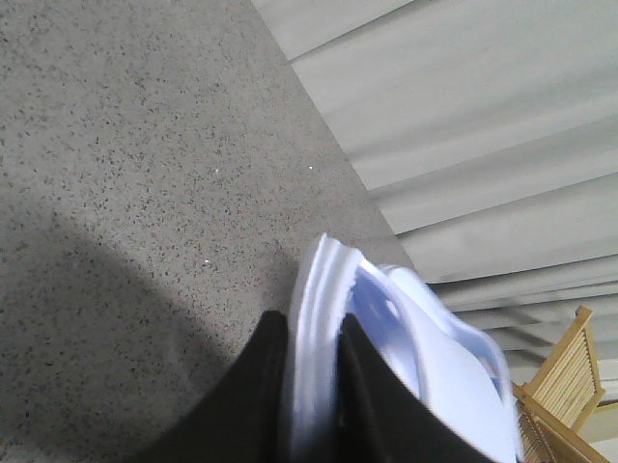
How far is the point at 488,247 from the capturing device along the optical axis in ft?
2.839

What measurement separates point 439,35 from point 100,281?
442 mm

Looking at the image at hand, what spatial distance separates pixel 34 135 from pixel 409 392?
9.79 inches

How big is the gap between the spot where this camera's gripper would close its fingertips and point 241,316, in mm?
276

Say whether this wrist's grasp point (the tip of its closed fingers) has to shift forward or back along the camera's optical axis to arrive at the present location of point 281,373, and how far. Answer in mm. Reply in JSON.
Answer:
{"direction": "back", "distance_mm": 25}

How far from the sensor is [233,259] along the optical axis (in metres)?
0.387

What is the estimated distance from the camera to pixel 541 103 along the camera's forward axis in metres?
0.609

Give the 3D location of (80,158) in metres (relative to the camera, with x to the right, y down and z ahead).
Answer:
(-0.133, -0.031, 0.278)

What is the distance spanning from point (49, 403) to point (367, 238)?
516 mm

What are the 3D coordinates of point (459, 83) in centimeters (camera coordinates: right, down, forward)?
(19.1, -16.5, 61.1)

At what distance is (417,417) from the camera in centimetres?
7.3

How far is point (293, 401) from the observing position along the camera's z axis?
92 mm

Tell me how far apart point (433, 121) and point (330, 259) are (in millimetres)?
580

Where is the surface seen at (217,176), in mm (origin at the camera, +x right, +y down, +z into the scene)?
(-76, -30, 394)

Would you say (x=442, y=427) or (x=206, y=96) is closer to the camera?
(x=442, y=427)

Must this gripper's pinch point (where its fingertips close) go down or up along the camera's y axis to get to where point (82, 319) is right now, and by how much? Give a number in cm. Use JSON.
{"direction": "down", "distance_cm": 2.4}

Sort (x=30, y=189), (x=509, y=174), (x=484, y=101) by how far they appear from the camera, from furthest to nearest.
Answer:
1. (x=509, y=174)
2. (x=484, y=101)
3. (x=30, y=189)

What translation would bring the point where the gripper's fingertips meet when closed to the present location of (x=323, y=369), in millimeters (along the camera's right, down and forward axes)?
(3, -2, -21)

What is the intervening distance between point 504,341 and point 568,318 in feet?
0.530

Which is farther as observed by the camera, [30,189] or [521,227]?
[521,227]

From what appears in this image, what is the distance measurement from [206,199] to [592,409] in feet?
3.827

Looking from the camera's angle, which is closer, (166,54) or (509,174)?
(166,54)

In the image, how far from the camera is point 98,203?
0.282 metres

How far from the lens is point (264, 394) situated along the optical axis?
0.078 meters

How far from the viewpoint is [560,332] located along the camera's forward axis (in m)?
1.075

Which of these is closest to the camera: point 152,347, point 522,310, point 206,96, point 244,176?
point 152,347

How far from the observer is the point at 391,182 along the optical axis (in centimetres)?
73.2
